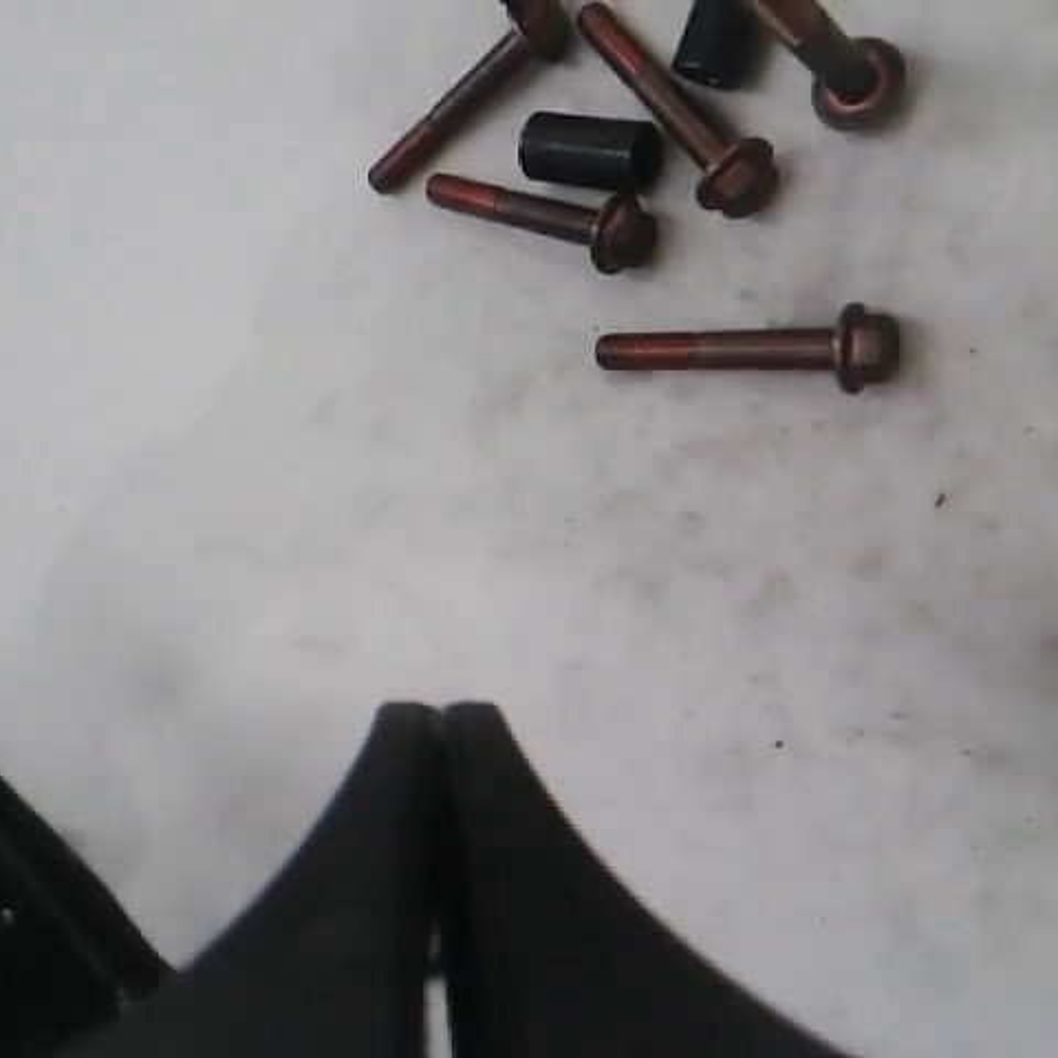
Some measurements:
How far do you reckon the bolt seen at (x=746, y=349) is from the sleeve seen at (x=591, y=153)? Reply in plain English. Taking depth into account, the bolt and the sleeve are 6.4 cm apart.
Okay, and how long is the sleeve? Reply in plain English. At full length, the sleeve measures close to 3.8 cm.
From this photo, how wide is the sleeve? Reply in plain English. The sleeve is approximately 1.7 cm in width.
